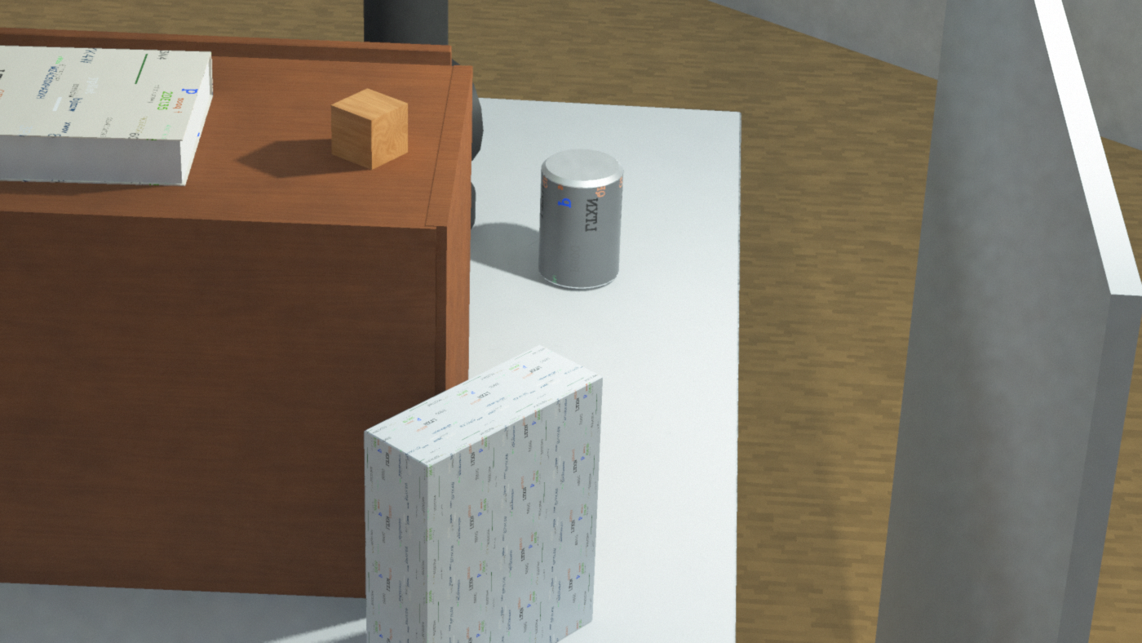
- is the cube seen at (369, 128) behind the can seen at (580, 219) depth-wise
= no
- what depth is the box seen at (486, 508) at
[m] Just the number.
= 1.69
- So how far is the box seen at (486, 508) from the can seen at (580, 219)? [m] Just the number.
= 0.59
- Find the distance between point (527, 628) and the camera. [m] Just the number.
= 1.78
